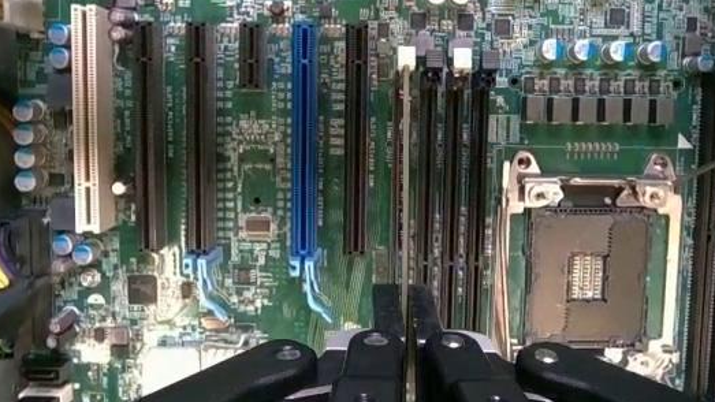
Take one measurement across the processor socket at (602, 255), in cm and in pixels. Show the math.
Actual size ≈ 7.7 cm
Opposite edges: (495, 253), (678, 257)
Size in the image = sqrt((678 - 495)^2 + (257 - 253)^2) = 183 px
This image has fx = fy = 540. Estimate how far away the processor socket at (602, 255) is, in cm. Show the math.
Depth = focal length * actual size / size in the image = 540 * 7.7 / 183 = 22.7 cm
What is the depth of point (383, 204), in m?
0.215
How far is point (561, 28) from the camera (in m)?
0.211
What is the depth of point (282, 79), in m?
0.212
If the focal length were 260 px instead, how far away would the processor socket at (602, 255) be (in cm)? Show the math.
Depth = focal length * actual size / size in the image = 260 * 7.7 / 183 = 10.9 cm
